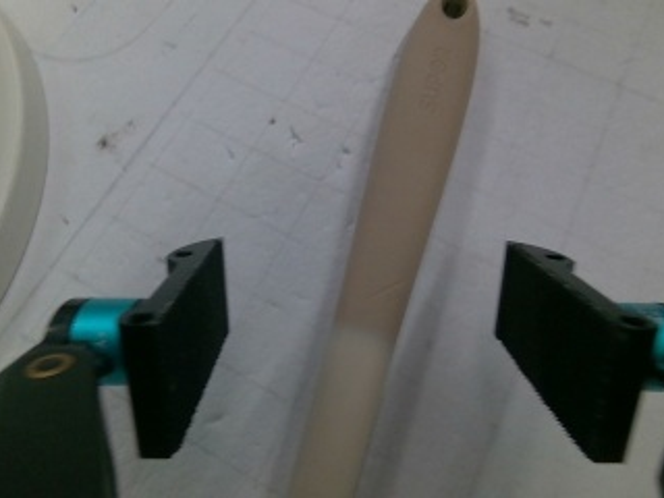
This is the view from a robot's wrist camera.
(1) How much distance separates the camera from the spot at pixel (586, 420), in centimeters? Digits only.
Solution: 7.2
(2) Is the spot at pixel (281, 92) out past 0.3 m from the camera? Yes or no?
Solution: no
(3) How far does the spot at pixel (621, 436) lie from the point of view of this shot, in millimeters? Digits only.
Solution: 70
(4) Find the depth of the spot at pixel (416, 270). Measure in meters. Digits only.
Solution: 0.115
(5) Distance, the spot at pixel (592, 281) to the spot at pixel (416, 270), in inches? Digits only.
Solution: 2.1
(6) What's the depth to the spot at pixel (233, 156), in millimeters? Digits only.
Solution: 138
